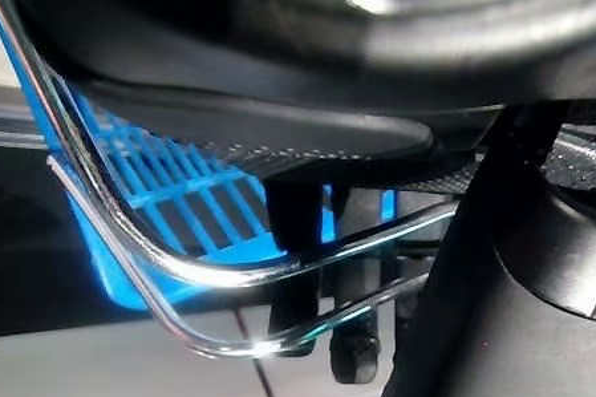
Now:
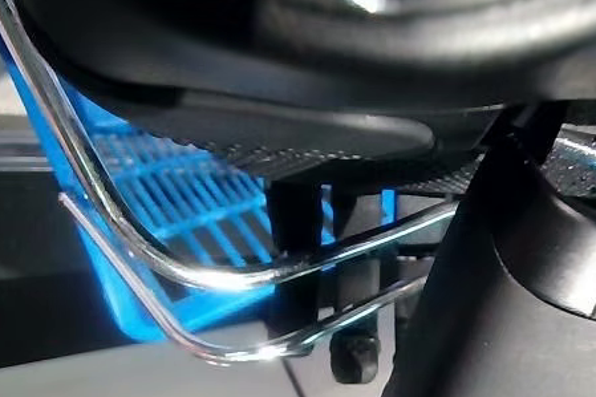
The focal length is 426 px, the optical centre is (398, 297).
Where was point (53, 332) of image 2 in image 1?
[13, 310]
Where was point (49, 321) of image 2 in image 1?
[9, 299]
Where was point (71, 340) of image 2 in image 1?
[30, 319]
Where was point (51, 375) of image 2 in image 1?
[7, 353]
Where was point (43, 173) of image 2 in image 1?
[13, 149]
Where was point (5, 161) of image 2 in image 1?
out of view
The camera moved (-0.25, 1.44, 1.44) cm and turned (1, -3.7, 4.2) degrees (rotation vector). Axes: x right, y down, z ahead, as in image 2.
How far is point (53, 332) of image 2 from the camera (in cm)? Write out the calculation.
Same point in image 1: (13, 310)
Lens distortion: small
With the camera's turn undone = (13, 310) rotated by (-1, 3.7, -4.2) degrees = (62, 342)
Shift in y = 342 − 332 = 10 px
Pixels from centre = 342 − 297 = 45 px
Depth = (focal length × move down − pixels from centre × move ahead) ÷ shift = (426 × 1.44 − 45 × 1.44) ÷ 10 = (613.44 − 64.8) ÷ 10 = 548.64 ÷ 10 = 54.9 cm
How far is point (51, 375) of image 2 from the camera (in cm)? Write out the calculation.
Same point in image 1: (7, 353)
Lens distortion: small
With the camera's turn undone = (7, 353) rotated by (-1, 3.7, -4.2) degrees = (59, 383)
Shift in x = 59 − 51 = 8 px, too small to triangulate
Estimated depth ≈ 54.7 cm
